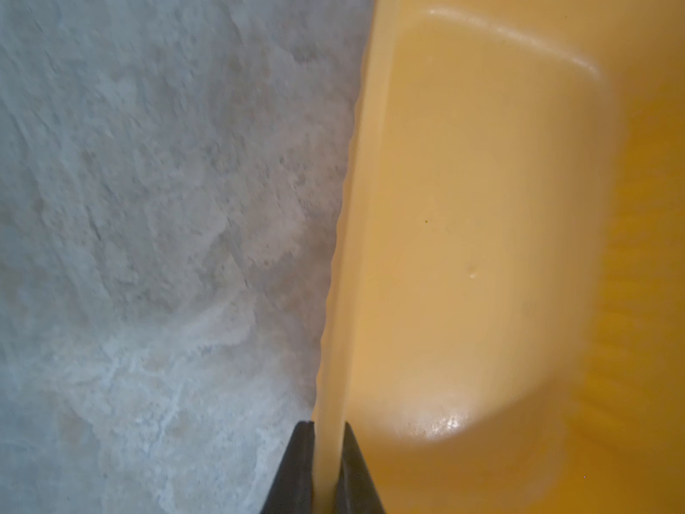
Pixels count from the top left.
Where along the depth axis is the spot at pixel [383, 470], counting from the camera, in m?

Estimated at 0.137 m.

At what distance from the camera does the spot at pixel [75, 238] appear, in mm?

118 mm, roughly.

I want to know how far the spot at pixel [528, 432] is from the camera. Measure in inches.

6.3 in.

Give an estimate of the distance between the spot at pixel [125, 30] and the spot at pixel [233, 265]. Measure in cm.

About 10.0 cm apart.

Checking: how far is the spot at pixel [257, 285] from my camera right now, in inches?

5.4 in, roughly.

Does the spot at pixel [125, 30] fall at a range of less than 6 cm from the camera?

no

